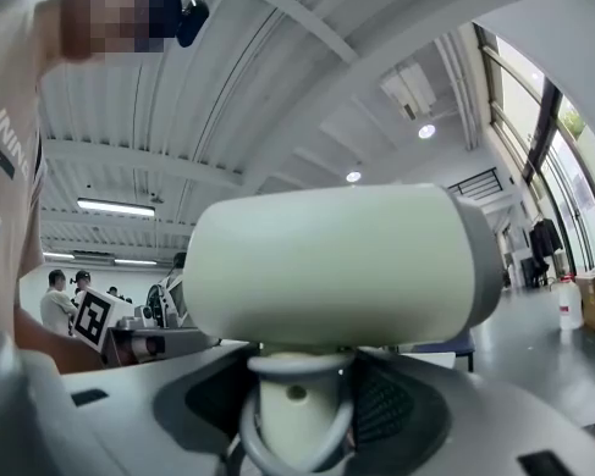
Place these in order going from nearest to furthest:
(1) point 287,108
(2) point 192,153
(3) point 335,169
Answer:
(1) point 287,108 < (2) point 192,153 < (3) point 335,169

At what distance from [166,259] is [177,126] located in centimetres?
418.3

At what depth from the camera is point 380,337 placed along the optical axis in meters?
0.060

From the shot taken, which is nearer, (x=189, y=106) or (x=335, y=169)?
(x=189, y=106)

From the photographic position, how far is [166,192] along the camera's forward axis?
8.142ft

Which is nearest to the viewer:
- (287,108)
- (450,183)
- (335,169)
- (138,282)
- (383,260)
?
(383,260)

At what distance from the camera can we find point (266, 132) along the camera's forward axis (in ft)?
6.213

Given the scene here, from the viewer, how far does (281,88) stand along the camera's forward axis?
143.7 cm

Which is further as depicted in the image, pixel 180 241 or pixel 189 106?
pixel 180 241

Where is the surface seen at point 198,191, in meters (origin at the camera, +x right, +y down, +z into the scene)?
(-1.518, -0.742, 2.633)

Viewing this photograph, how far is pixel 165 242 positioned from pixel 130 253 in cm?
112.5

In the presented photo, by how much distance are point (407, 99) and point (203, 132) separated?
482.7 centimetres

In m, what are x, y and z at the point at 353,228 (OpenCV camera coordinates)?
(0.018, -0.003, 0.058)

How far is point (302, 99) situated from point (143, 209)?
7.898ft

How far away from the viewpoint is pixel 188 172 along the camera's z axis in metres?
2.027

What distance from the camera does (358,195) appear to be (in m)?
0.064

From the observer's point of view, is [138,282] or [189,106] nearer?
[189,106]

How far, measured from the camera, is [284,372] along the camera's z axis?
61 millimetres

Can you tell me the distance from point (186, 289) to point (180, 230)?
423.8 cm

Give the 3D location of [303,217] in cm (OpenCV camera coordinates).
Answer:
(0.2, -0.7, 6.3)

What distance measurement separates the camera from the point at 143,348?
0.150 meters

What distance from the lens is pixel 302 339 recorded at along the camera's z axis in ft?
0.214

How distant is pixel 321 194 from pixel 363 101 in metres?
6.018
